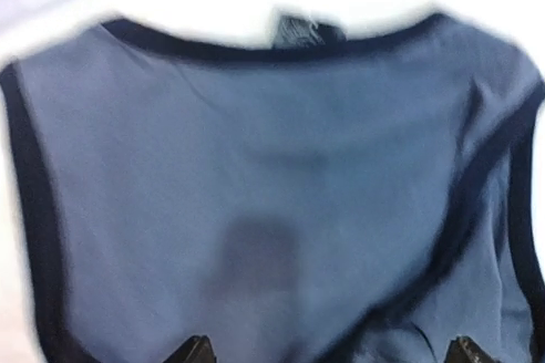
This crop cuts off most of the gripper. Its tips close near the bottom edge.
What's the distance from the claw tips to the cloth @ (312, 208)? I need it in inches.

about 4.0 in

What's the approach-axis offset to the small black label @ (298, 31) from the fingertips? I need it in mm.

about 160 mm

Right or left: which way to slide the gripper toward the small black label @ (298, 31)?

left

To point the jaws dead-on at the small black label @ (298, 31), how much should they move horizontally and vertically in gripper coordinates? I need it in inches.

left by 0.7 in and up by 2.7 in

